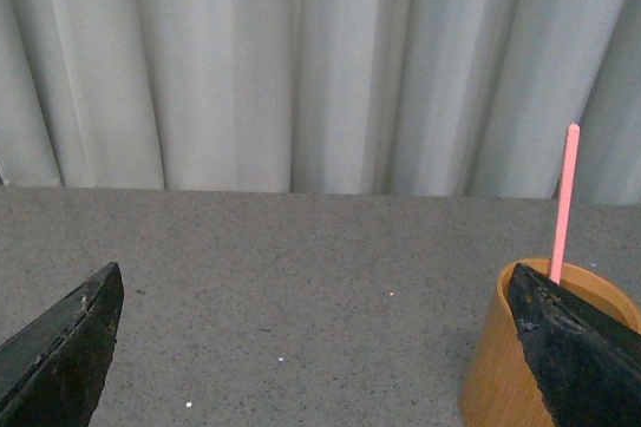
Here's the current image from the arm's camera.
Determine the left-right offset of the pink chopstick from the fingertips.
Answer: 0.198 meters to the right
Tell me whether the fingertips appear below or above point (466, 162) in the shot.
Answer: Below
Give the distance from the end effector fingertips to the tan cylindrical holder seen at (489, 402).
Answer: 0.302 meters
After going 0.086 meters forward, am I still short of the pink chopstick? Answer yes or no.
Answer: Yes
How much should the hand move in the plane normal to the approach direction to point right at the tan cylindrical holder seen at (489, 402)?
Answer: 0.145 meters to the right, 0.234 meters down
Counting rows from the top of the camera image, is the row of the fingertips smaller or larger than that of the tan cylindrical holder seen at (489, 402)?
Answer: Smaller
